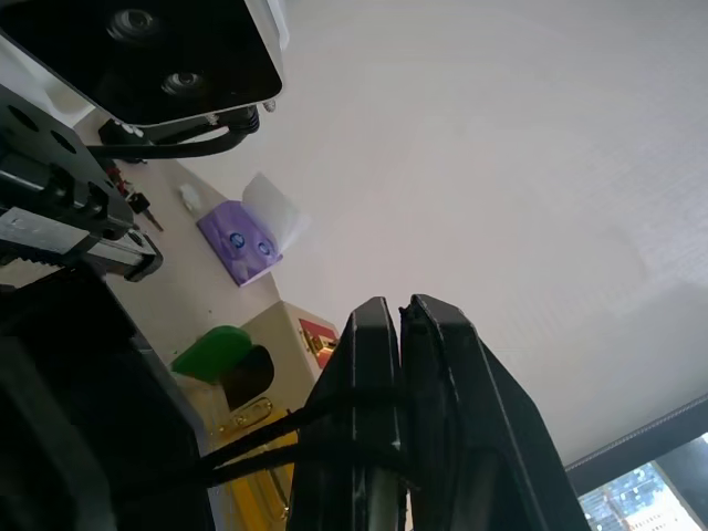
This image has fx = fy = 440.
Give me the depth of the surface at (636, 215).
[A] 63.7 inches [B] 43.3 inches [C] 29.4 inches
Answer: C
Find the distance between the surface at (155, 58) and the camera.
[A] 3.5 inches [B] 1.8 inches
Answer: A
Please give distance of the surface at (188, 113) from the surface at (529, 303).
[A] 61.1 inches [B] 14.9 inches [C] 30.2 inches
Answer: C
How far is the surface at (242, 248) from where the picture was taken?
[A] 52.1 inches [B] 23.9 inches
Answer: B
